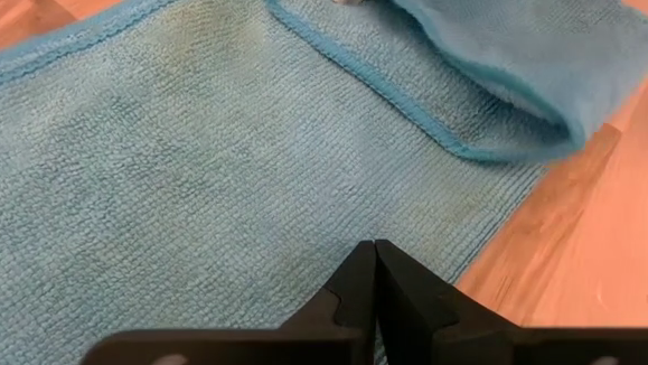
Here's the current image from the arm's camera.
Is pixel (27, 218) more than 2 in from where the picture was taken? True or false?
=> true
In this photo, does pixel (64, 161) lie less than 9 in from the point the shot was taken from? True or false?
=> true
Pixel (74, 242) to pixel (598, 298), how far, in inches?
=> 6.1 in
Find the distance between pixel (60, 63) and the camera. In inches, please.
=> 4.6 in
